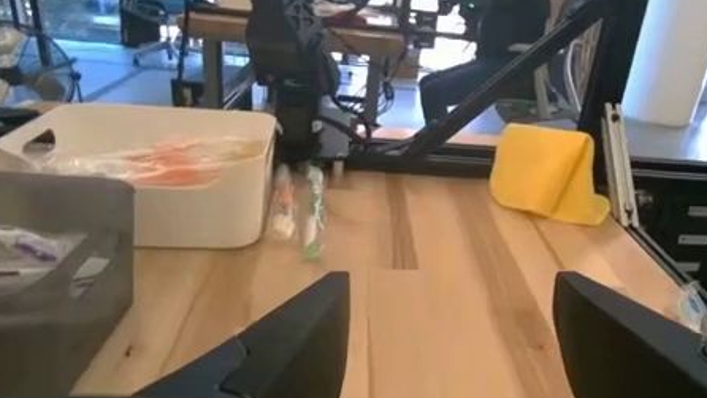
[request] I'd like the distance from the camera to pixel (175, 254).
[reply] About 43.3 cm
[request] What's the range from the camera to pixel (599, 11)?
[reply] About 54.8 cm
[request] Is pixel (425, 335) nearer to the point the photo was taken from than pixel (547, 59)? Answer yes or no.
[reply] Yes
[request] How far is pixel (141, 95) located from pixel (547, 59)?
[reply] About 328.7 cm
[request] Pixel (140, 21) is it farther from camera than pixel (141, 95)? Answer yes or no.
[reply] Yes
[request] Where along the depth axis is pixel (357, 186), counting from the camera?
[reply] About 58.6 cm
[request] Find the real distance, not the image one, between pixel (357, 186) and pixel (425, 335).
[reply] About 26.2 cm
